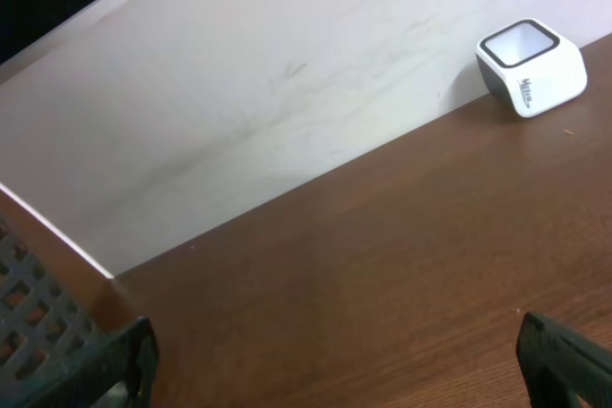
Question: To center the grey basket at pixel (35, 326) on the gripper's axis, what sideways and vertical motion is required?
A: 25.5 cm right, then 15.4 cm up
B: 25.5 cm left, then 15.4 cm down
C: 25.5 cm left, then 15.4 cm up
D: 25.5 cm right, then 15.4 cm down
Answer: B

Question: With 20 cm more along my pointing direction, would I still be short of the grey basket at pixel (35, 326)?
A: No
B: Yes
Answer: A

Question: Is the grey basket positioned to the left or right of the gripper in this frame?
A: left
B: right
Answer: A

